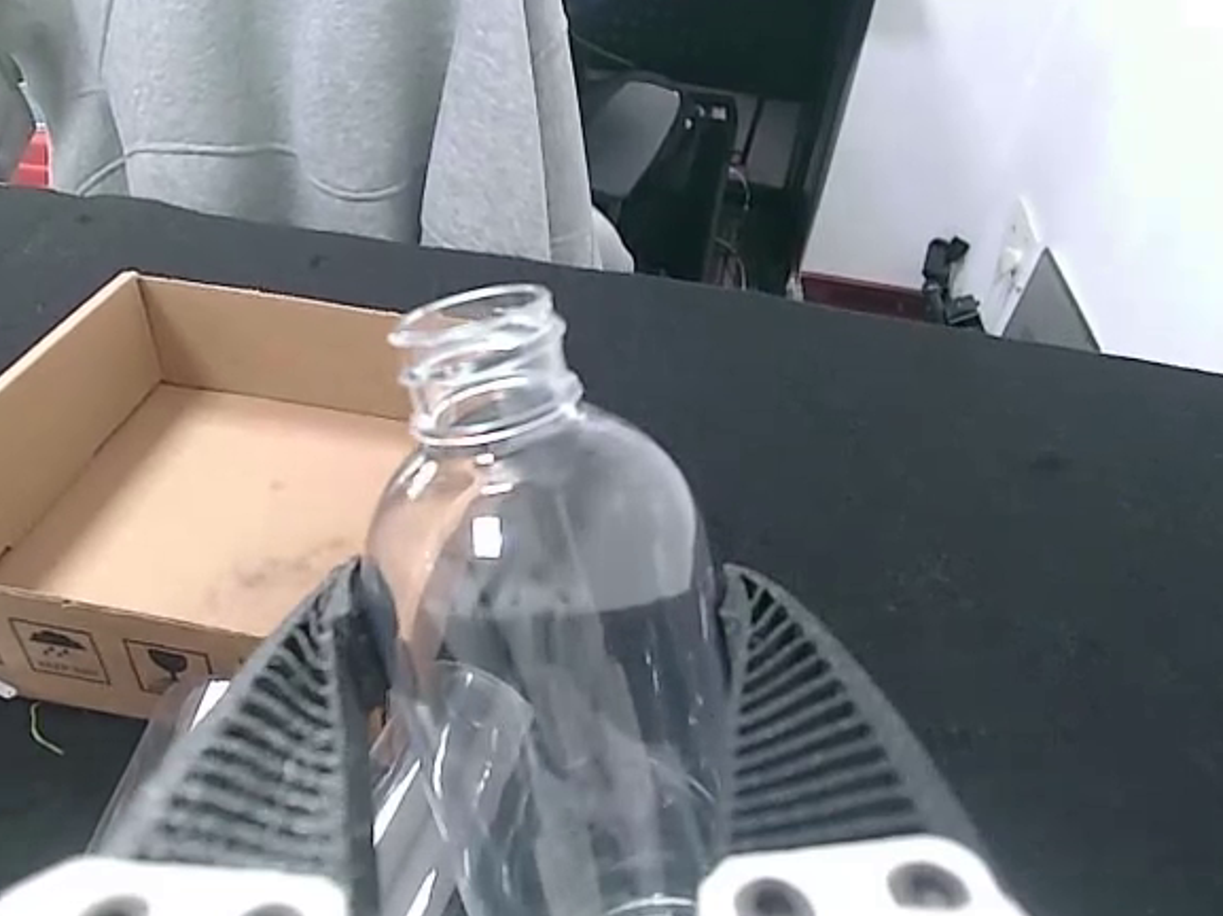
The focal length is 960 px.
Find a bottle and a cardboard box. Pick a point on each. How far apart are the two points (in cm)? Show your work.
Bottle: at (541, 556), depth ~ 11.0 cm
Cardboard box: at (164, 476), depth ~ 36.1 cm
Offset across the image ~ 15.5 cm
Depth offset = 36.1 - 11.0 = 25.1 cm
Straight-line distance = sqrt(offset across the image**2 + depth offset**2) = sqrt(15.5**2 + 25.1**2) = 29.5 cm
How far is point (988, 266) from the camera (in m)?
1.712
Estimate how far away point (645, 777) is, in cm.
11.7
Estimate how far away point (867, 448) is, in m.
0.404
